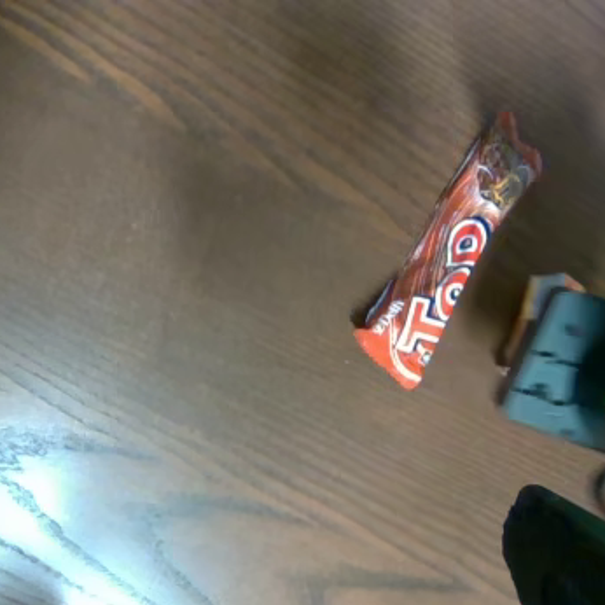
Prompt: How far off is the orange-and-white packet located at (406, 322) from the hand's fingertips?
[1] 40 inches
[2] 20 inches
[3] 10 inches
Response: [3] 10 inches

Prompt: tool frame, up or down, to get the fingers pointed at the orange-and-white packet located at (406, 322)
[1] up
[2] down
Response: [2] down

